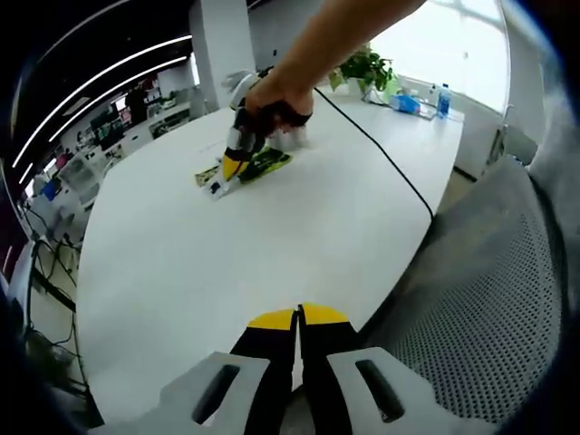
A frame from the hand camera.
Q: Find out if the spot at pixel (x=264, y=97) is farther than 140 mm from the camera
A: Yes
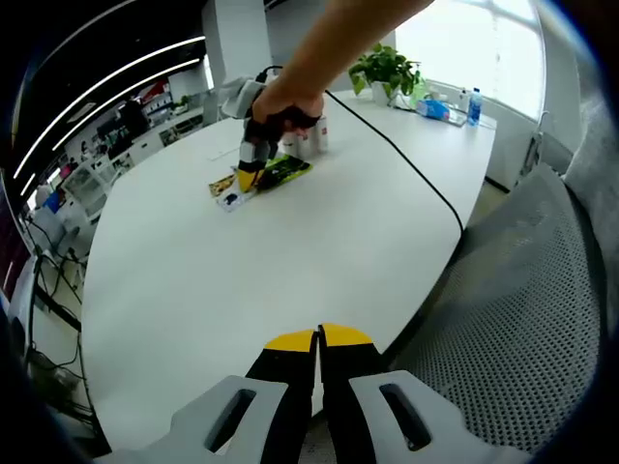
Q: Find out if the spot at pixel (x=279, y=114) is farther than 100 mm from the camera
A: Yes
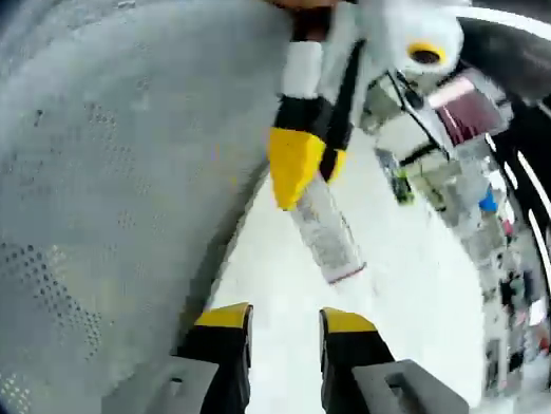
Q: Find out if the spot at pixel (x=295, y=201) is farther than 90 mm from the camera
A: Yes
